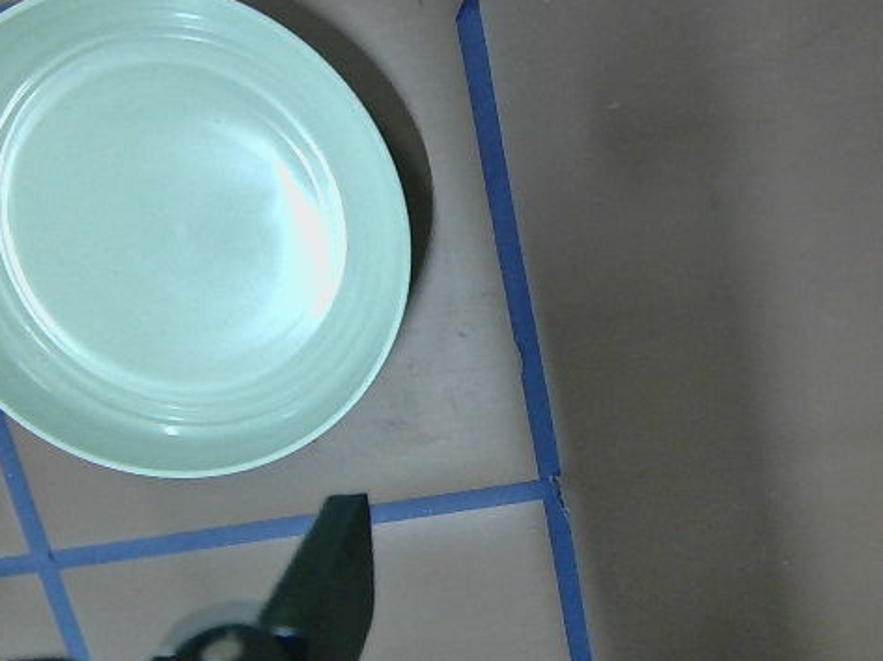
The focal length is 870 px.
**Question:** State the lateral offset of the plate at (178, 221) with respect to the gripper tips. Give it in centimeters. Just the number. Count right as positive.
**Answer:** -16.4

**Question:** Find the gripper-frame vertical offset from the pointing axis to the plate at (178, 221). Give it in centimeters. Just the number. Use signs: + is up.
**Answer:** 4.2

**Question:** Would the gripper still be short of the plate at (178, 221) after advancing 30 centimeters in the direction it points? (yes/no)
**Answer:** No.

